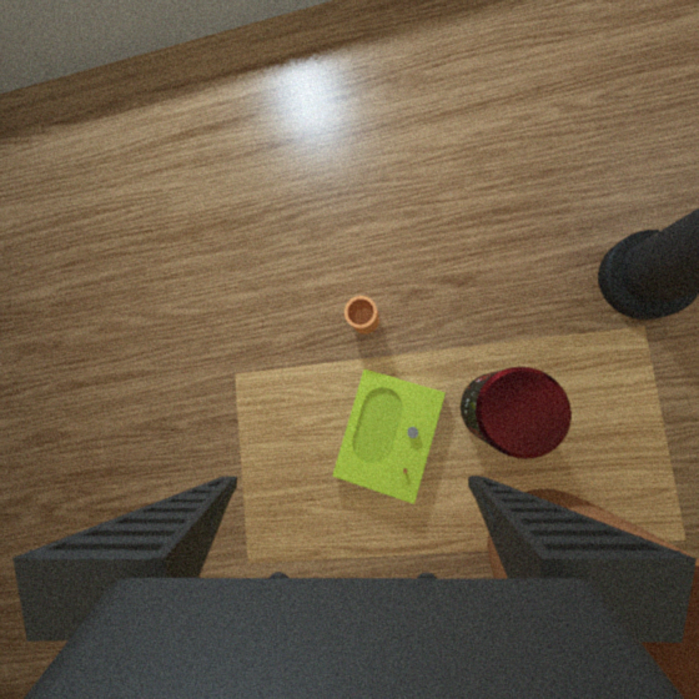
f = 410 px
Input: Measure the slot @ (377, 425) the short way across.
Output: 1.7 inches
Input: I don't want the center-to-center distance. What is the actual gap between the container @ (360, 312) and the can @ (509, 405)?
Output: 4.5 inches
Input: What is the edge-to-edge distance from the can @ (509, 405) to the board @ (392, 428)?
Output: 0.7 inches
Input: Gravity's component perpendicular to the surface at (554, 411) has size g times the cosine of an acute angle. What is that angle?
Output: 0°
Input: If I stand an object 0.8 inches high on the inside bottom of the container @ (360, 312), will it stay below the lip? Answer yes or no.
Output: yes
